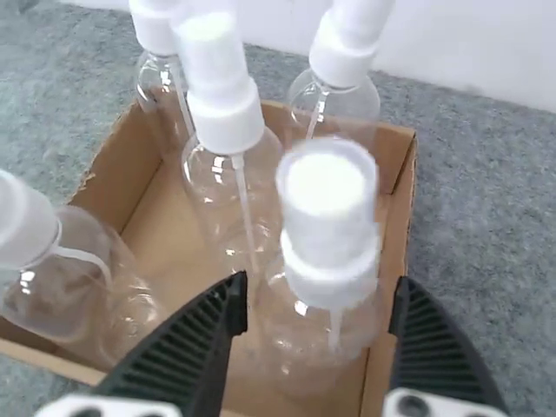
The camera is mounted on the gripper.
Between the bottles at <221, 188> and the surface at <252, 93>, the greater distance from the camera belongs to the bottles at <221, 188>.
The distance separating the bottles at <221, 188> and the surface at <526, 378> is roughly 181 mm.
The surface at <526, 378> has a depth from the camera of 200 mm.
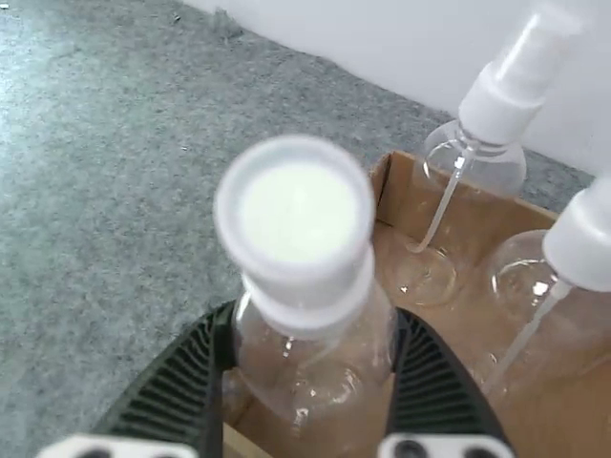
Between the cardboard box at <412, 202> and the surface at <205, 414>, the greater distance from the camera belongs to the cardboard box at <412, 202>.
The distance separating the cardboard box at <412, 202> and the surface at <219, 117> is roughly 162 mm.
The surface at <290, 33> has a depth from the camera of 363 mm.
